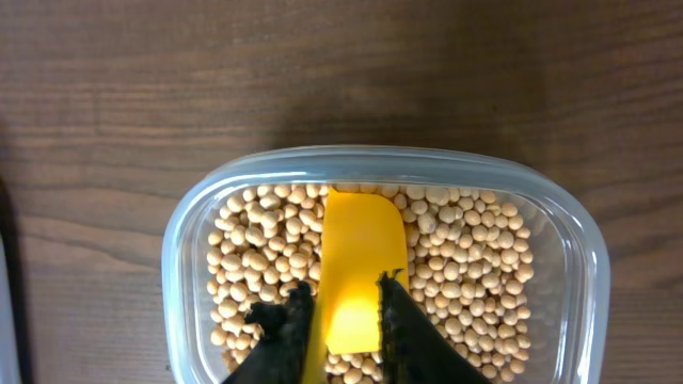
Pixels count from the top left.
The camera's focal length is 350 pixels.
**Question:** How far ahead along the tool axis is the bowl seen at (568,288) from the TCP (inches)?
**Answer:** 1 in

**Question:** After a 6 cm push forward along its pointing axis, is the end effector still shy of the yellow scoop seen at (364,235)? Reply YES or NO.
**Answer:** NO

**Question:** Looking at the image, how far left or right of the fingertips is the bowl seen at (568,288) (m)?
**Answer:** Right by 0.08 m

